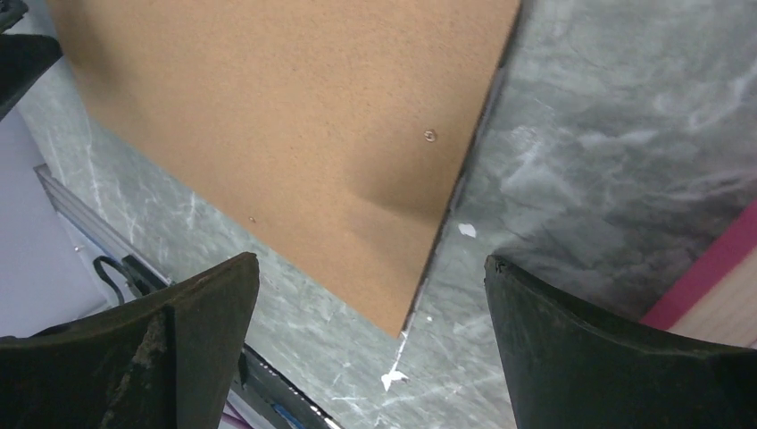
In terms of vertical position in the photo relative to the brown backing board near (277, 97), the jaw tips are further down.
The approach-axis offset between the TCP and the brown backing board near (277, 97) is 68 millimeters.
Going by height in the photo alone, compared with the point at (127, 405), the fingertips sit higher.
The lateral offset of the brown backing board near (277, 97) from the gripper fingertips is 43 millimeters to the left.
